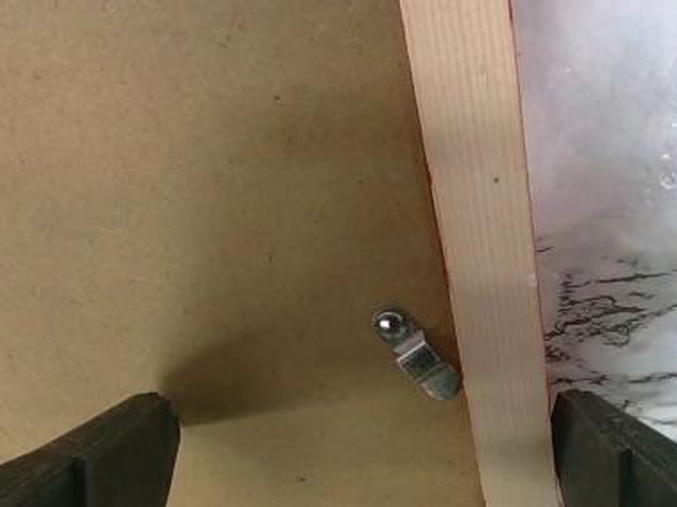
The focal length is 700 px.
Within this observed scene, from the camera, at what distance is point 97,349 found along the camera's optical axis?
157 millimetres

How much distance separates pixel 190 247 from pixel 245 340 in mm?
23

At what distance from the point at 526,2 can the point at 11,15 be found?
9.0 centimetres

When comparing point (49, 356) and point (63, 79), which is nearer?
point (63, 79)

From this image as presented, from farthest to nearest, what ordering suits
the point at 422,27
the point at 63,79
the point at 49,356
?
1. the point at 49,356
2. the point at 63,79
3. the point at 422,27

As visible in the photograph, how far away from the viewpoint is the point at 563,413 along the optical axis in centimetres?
13.7

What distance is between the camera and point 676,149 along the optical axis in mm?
124

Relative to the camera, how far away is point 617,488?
104 mm

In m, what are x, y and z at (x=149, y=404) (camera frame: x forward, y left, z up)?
(0.137, 0.037, -0.030)

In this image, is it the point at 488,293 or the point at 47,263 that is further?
the point at 47,263

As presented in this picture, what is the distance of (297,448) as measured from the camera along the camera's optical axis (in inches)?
6.27

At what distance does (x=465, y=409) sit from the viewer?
0.485ft

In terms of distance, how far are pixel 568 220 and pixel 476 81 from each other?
35mm

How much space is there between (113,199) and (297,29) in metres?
0.050

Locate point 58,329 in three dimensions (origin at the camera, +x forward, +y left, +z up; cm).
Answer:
(15.6, 6.1, -1.7)

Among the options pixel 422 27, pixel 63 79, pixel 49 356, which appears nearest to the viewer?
pixel 422 27

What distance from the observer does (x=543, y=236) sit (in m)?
0.136

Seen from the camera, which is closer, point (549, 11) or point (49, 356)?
point (549, 11)

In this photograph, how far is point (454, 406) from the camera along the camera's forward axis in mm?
148

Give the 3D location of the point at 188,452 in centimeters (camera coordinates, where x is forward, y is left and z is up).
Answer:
(16.4, 3.5, -4.7)

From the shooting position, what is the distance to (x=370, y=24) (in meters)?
0.123

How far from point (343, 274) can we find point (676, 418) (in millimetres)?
81

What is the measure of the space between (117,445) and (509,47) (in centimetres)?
9.2
